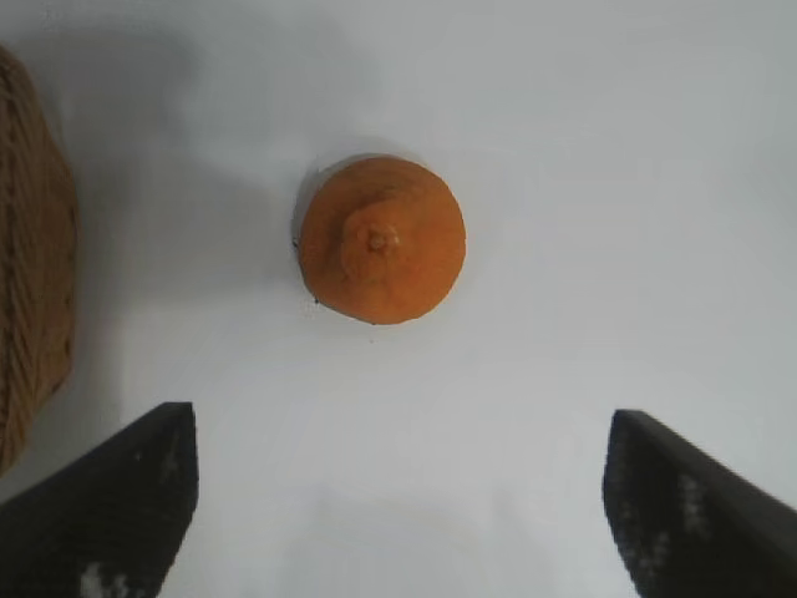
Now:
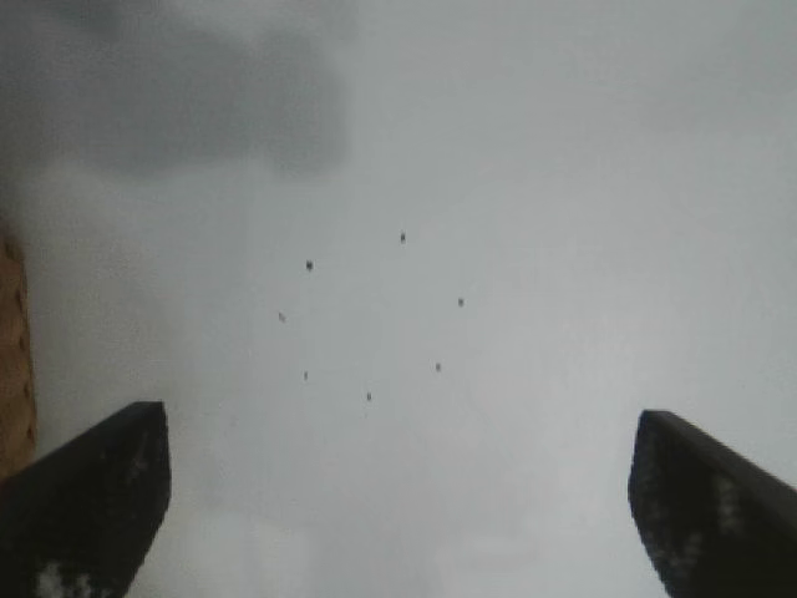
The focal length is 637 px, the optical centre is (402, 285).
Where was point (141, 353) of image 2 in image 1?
[171, 279]
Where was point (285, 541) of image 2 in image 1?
[295, 464]
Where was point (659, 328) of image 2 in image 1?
[640, 250]
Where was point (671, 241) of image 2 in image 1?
[643, 170]
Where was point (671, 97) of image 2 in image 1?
[630, 48]
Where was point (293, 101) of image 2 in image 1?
[308, 62]
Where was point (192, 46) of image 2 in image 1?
[228, 22]
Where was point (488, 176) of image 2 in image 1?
[475, 118]
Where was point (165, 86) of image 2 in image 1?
[205, 54]
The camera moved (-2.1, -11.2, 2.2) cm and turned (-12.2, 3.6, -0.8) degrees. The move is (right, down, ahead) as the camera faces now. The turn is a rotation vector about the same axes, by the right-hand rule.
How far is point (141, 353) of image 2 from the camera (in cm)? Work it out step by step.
Match in image 1: (171, 279)
Lens distortion: small
Without the rotation = (171, 279) rotated by (12.2, -3.6, 0.8) degrees = (119, 135)
Parallax in y = 135 − 353 = -218 px
Pixels from centre = 135 − 285 = -150 px
Depth = (focal length × move down − pixels from centre × move ahead) / parallax = (637 × (-11.2) − (-150) × 2.2) / (-218) = (-7134.4 − (-330)) / (-218) = -6804.4 / (-218) = 31.2 cm
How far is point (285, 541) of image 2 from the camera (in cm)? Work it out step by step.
Match in image 1: (295, 464)
Lens distortion: small
Without the rotation = (295, 464) rotated by (12.2, -3.6, 0.8) degrees = (256, 323)
Parallax in y = 323 − 541 = -218 px
Pixels from centre = 323 − 285 = 38 px
Depth = (focal length × move down − pixels from centre × move ahead) / parallax = (637 × (-11.2) − 38 × 2.2) / (-218) = (-7134.4 − 83.6) / (-218) = -7218 / (-218) = 33.1 cm
